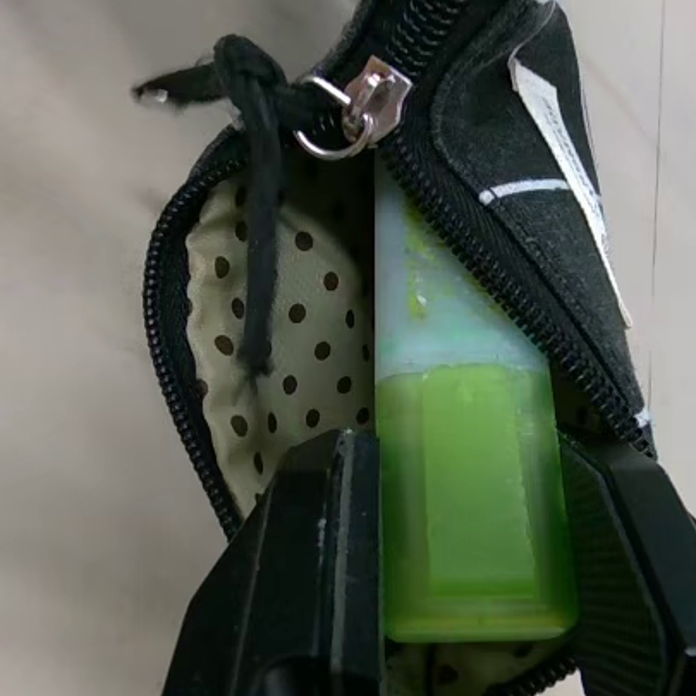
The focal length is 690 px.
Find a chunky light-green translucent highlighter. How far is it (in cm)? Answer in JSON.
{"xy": [461, 482], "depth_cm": 8.5}
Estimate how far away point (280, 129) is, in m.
0.098
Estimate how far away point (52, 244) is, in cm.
15.3
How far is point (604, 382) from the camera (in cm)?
9.2
